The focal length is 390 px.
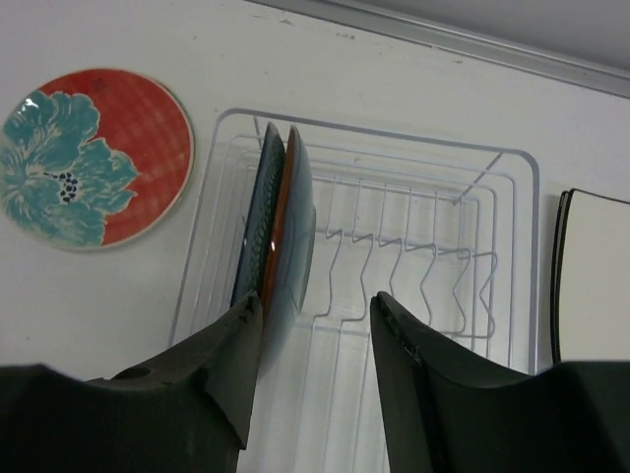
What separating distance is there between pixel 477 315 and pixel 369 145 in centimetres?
23.6

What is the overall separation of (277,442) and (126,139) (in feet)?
1.21

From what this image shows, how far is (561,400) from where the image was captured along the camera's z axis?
0.123 ft

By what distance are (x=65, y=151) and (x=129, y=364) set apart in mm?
246

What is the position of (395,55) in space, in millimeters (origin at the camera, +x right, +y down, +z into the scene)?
(98, -239, 501)

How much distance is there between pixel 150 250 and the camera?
43.3cm

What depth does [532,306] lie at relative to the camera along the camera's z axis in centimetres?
43.8

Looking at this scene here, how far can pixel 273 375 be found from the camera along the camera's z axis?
411 mm

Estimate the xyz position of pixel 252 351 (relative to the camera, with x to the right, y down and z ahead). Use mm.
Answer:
(-22, 36, 124)

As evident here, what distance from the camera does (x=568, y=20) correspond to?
0.50m

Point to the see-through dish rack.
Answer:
[413, 198]

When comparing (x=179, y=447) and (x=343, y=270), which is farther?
(x=343, y=270)

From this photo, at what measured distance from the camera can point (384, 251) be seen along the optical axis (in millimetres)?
445

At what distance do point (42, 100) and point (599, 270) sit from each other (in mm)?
655

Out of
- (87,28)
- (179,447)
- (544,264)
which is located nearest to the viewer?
(179,447)

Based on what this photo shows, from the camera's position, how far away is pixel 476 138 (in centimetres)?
48.1

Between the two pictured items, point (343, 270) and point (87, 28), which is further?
point (87, 28)

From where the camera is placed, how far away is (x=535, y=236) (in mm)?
456
